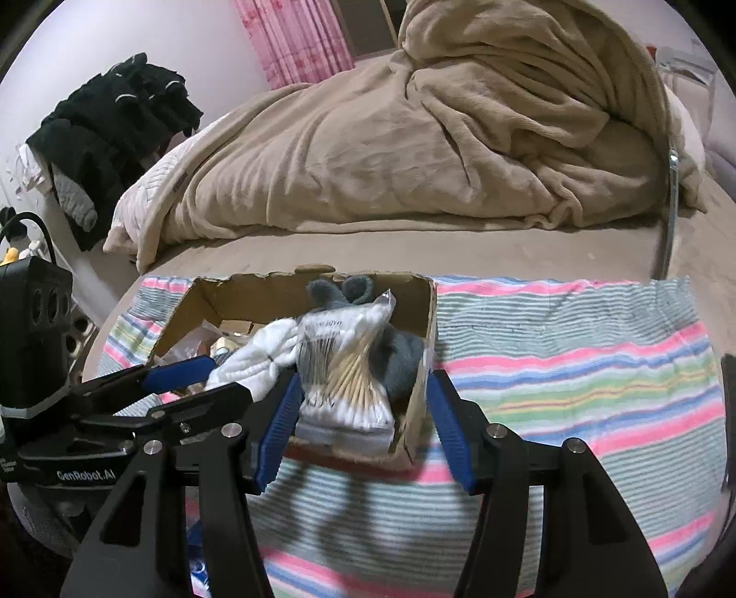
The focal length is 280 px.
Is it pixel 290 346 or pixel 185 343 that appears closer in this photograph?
pixel 290 346

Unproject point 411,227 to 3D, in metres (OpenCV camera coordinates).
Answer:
(0.067, -0.103, 0.385)

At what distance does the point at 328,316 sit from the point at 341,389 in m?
0.045

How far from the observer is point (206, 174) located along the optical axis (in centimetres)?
48.0

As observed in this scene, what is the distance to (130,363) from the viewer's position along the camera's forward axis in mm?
330

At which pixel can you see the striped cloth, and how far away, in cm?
(575,359), 17.4 cm

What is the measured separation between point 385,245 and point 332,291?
0.187 metres

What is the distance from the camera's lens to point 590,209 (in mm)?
281

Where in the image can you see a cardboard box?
(426,318)

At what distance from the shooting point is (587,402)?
0.461 feet

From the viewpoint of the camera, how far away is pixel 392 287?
0.203 meters

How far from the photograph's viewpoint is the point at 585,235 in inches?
11.64

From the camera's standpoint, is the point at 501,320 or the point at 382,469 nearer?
the point at 382,469

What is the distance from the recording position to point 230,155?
46.6 cm

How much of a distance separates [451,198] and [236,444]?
0.352 metres

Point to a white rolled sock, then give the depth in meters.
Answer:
(262, 354), 0.179 meters

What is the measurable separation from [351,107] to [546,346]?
16.84 inches

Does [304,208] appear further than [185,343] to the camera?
Yes

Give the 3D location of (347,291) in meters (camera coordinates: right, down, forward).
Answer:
(-0.013, -0.007, 0.211)

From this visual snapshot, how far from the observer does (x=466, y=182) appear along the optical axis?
319mm
